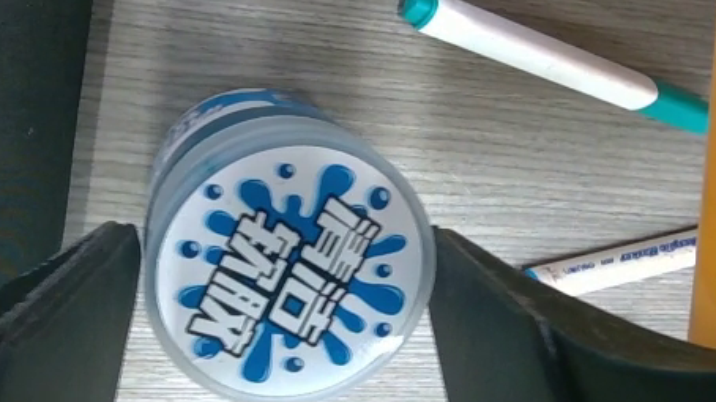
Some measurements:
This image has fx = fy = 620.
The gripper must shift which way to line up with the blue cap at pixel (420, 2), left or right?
Pretty sure it's right.
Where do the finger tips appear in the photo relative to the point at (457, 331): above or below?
The finger tips appear above the point at (457, 331) in the photo.
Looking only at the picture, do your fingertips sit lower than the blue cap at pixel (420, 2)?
Yes.
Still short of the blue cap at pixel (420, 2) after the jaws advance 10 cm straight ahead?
No
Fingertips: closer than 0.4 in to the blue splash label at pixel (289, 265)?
No
